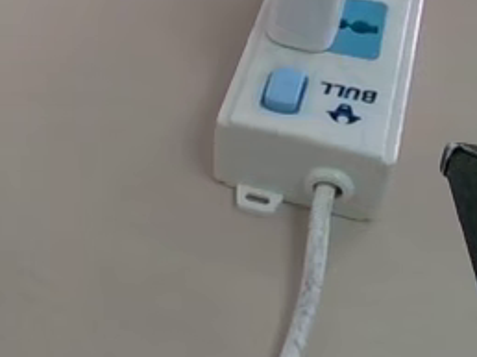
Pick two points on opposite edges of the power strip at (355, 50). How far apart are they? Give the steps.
Physical size ≈ 5.3 cm
Endpoints: (253, 33), (413, 60)
Size in pixels = √((413 - 253)² + (60 - 33)²) = 162 px
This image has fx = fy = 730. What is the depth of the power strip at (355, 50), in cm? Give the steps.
Depth = focal length × physical size / size in pixels = 730 × 5.3 / 162 = 23.9 cm
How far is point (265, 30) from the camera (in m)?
0.249
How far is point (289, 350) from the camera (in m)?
0.203
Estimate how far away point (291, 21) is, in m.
0.237
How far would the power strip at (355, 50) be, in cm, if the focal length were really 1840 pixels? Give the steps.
Depth = focal length × physical size / size in pixels = 1840 × 5.3 / 162 = 60.2 cm
